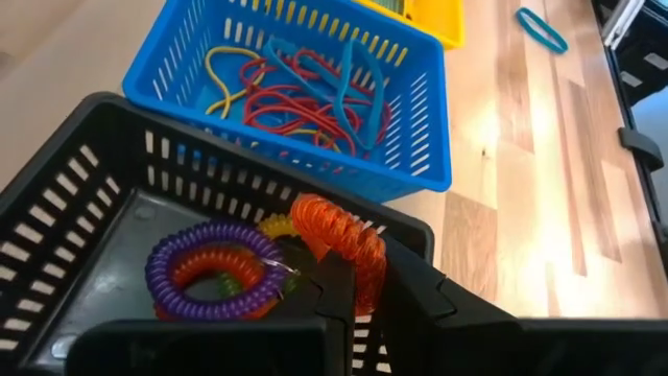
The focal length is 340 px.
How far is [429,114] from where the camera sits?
200 millimetres

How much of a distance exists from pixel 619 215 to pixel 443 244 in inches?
8.23

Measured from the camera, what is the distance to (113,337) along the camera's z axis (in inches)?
1.37

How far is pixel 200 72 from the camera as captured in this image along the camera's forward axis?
20.3 cm

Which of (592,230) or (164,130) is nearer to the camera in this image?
(164,130)

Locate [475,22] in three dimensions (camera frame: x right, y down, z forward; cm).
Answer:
(14.9, -18.1, 36.0)

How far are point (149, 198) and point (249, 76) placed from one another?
102 mm

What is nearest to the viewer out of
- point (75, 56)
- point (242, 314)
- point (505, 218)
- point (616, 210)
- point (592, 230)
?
point (242, 314)

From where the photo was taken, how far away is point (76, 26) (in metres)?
0.196

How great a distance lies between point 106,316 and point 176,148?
78 millimetres

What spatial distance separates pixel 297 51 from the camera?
225 mm

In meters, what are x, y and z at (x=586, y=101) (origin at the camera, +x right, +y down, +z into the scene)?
(0.280, -0.100, 0.375)

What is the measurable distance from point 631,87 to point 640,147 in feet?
1.134

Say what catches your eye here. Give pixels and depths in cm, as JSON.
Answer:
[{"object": "blue basket", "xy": [419, 124], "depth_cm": 20.6}, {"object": "black basket", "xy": [94, 188], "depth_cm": 14.1}]

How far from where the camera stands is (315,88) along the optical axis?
0.766 feet

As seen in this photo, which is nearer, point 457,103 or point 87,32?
point 87,32

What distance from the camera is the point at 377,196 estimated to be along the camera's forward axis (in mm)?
184

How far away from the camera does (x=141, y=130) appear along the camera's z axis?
13.8cm
